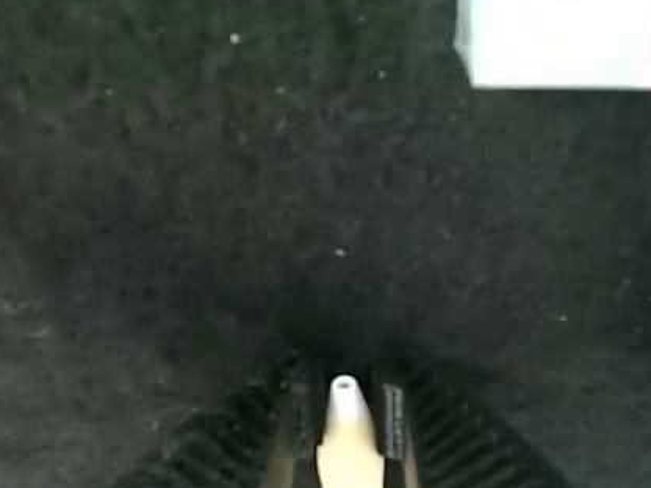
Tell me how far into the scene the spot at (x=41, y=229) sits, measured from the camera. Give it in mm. around 112 mm
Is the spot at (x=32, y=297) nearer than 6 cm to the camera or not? no
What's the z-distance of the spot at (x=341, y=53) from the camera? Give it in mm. around 95 mm
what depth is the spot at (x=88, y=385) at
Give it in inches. around 5.1 in
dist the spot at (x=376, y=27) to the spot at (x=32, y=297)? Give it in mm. around 70 mm
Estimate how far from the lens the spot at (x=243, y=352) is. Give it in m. around 0.124 m
